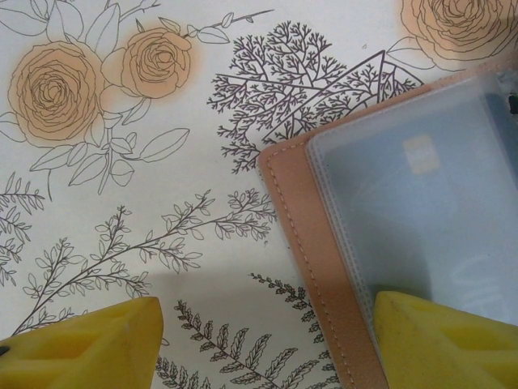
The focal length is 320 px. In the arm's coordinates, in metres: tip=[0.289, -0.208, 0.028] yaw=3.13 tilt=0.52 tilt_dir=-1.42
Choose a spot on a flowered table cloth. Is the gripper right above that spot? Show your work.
Flowered table cloth: pixel (142, 107)
Going straight down, the gripper lands at: (271, 297)
Gap right in the picture ≈ -0.046 m
Gap up in the picture ≈ 0.068 m
Picture right, in the arm's axes = (cos(yaw), sin(yaw)) = (cos(3.13), sin(3.13)) = (-1.000, 0.012)
Picture up, in the arm's axes = (-sin(yaw), cos(yaw)) = (-0.012, -1.000)
Move = gap right × picture right + gap up × picture up = -0.046 × (-1.000, 0.012) + 0.068 × (-0.012, -1.000) = (0.045, -0.069) m
Target = tip + move = (0.289, -0.208) + (0.045, -0.069) = (0.334, -0.277) m
Length of the move = √(0.045² + (-0.069)²) = 0.082 m
Lined up (within 0.02 m)? 0.082 ≥ 0.02, so no
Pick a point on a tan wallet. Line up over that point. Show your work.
Tan wallet: pixel (285, 168)
Going straight down, the gripper lands at: (271, 297)
Gap right in the picture ≈ 0.005 m
Gap up in the picture ≈ 0.044 m
Picture right, in the arm's axes = (cos(yaw), sin(yaw)) = (cos(3.13), sin(3.13)) = (-1.000, 0.012)
Picture up, in the arm's axes = (-sin(yaw), cos(yaw)) = (-0.012, -1.000)
Move = gap right × picture right + gap up × picture up = 0.005 × (-1.000, 0.012) + 0.044 × (-0.012, -1.000) = (-0.006, -0.044) m
Target = tip + move = (0.289, -0.208) + (-0.006, -0.044) = (0.283, -0.252) m
Length of the move = √((-0.006)² + (-0.044)²) = 0.044 m
Already lined up (within 0.02 m)? 0.044 ≥ 0.02, so no
